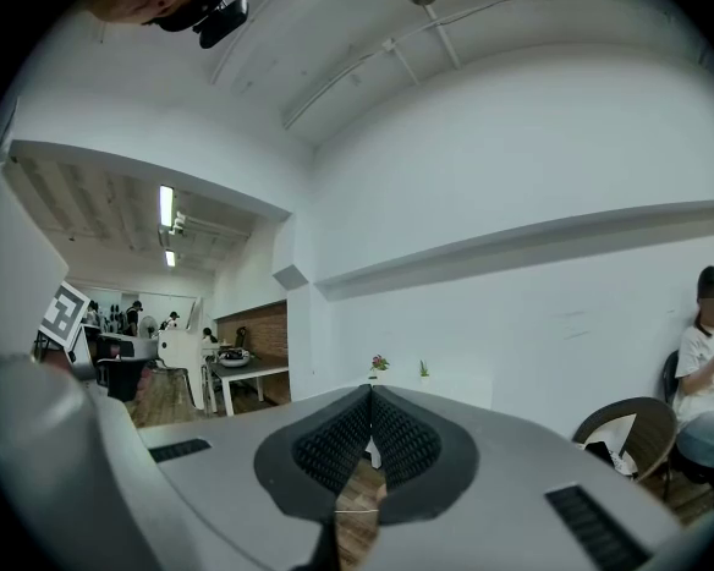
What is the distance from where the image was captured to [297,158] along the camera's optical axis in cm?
180.2

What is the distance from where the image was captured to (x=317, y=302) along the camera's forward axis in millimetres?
1577

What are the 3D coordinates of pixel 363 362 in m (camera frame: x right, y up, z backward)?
(0.047, -0.578, -1.318)

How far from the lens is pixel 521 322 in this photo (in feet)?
2.362

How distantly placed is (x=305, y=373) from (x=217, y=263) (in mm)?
5701

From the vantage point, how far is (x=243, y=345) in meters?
3.101

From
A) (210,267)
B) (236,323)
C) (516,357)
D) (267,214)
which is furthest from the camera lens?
(210,267)

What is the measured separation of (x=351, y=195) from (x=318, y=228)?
1.413 ft

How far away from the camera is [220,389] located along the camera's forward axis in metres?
2.957

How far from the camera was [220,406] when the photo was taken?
2.299 m

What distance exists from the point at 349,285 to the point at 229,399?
1487mm

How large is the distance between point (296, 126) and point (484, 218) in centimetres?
218.9

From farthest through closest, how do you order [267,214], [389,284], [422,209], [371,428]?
[267,214] > [389,284] > [422,209] > [371,428]

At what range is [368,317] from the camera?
1.347 metres

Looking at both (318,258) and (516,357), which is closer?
(516,357)

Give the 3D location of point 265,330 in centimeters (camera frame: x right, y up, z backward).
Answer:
(-137.6, -66.9, -259.9)

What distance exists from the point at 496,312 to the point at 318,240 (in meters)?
1.442

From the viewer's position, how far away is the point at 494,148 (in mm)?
743

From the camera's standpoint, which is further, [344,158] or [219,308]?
[219,308]

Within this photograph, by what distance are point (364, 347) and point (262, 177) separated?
171.8 centimetres

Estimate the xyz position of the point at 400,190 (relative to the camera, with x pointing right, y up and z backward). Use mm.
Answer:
(278, 628, -1120)

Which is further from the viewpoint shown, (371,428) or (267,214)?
(267,214)

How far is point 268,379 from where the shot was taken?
2439 mm
